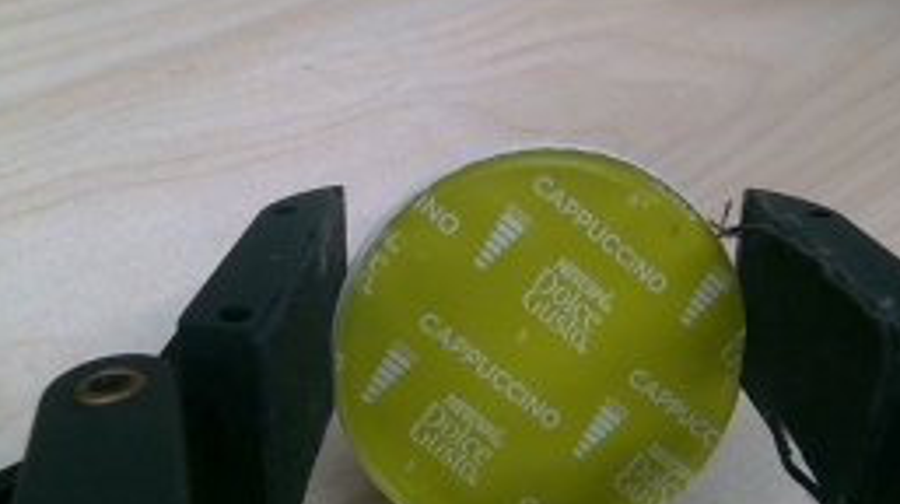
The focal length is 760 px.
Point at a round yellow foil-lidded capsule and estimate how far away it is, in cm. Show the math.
Position in the image: (537, 313)
Endpoints: (337, 350), (740, 350)
Size in pixels = 740 - 337 = 403 px
True size ≈ 4.7 cm
Depth = focal length · true size / size in pixels = 760 · 4.7 / 403 = 8.9 cm
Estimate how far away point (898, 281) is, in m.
0.07
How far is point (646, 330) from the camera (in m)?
0.09
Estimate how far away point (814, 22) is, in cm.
17.0
